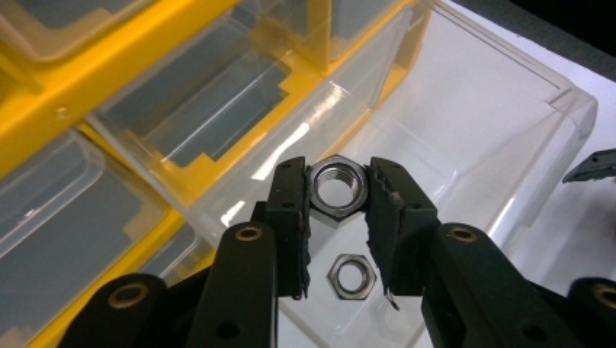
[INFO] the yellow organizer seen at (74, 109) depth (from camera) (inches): 3.5
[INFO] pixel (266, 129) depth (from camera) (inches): 7.5
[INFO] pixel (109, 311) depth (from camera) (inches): 2.1
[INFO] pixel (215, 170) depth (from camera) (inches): 7.1
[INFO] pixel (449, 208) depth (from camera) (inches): 11.4
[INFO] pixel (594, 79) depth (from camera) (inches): 13.3
